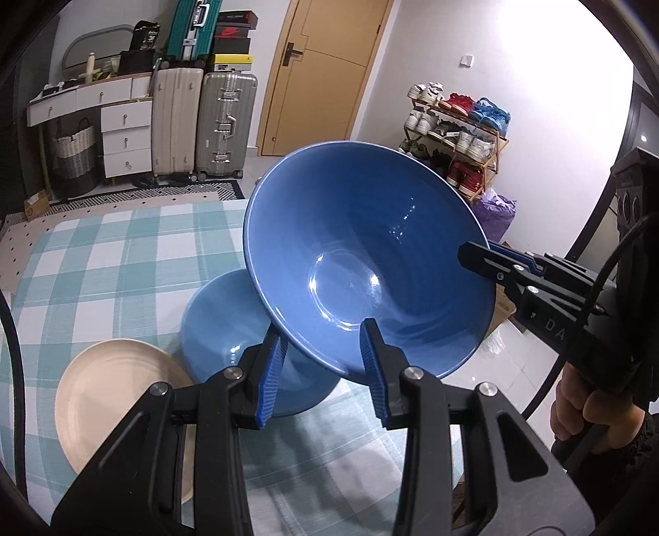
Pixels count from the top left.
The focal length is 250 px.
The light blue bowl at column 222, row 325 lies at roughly 363 millimeters from the camera.
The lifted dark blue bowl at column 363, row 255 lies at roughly 224 millimeters from the camera.
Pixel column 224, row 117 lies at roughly 1696 millimeters from the camera.
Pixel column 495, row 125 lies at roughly 1308 millimeters from the camera.
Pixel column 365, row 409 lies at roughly 366 millimeters from the camera.
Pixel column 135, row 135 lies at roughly 1424 millimeters from the camera.
